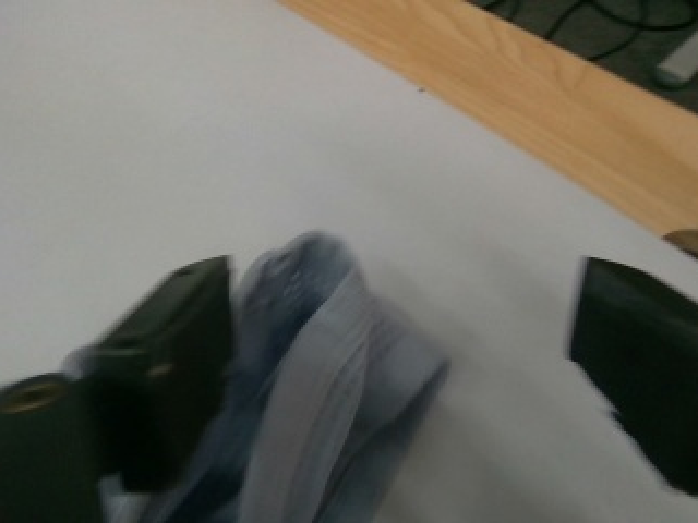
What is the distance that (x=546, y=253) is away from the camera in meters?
0.192

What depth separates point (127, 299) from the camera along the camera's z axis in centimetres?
19.1

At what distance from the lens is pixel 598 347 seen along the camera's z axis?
0.281 ft

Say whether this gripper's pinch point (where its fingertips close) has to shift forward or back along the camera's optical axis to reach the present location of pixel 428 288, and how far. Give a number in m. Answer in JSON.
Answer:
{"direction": "forward", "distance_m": 0.075}

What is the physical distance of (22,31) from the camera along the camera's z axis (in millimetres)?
286

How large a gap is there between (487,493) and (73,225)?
0.200 m

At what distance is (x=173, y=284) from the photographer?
84 mm

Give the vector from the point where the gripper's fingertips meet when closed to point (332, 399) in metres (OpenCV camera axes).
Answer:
(-0.015, 0.033, 0.024)

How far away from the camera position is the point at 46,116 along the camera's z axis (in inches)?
9.82

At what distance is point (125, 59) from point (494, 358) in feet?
0.829

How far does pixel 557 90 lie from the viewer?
264 millimetres

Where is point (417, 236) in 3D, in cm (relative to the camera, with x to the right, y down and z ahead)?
(2.9, -1.1, 19.9)

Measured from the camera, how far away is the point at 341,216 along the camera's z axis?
0.674ft

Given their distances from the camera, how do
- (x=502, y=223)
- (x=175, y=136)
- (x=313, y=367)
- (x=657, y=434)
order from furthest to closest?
1. (x=175, y=136)
2. (x=502, y=223)
3. (x=313, y=367)
4. (x=657, y=434)

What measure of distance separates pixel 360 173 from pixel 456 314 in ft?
0.259

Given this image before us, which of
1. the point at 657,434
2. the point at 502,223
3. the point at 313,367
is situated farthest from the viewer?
the point at 502,223

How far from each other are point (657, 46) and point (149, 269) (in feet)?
4.589

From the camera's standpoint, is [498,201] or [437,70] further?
[437,70]

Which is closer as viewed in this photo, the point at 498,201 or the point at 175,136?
the point at 498,201

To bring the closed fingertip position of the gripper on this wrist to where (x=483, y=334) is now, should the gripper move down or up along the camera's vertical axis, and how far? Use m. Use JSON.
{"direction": "down", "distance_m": 0.021}

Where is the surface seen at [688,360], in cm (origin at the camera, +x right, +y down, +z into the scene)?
(4.8, 1.4, 6.6)

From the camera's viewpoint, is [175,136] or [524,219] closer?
[524,219]

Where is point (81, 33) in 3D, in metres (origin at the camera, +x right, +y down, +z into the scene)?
(-0.159, -0.136, 0.282)

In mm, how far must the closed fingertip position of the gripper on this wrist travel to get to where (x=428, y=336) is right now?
72

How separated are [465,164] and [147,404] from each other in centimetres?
18.4

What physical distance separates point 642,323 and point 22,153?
273 mm

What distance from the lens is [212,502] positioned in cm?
13.8
